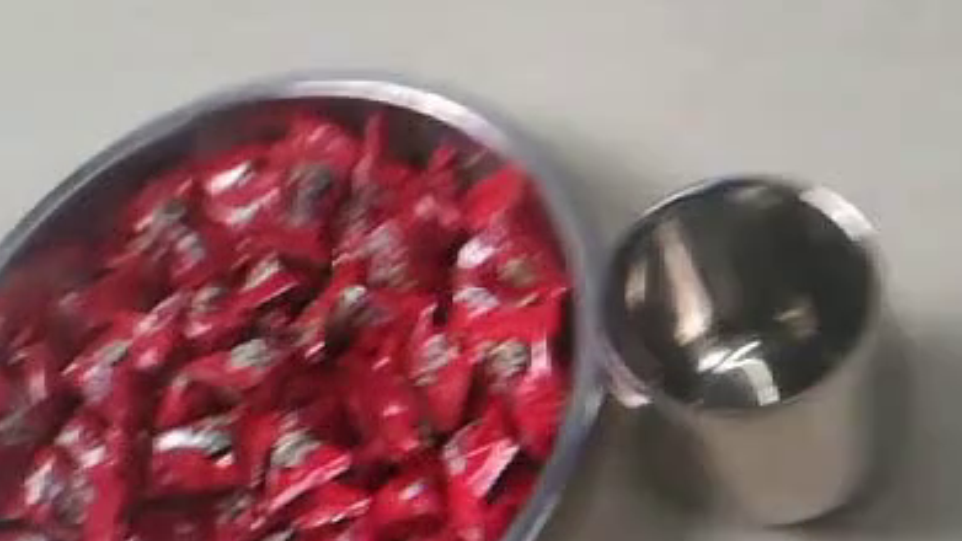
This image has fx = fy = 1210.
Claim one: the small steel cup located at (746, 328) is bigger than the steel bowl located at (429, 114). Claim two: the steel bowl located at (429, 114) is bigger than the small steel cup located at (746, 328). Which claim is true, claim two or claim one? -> claim two
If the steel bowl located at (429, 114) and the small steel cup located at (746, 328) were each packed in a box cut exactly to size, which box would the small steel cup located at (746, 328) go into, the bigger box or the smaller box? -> the smaller box
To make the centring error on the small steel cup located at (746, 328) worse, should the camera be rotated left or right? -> left
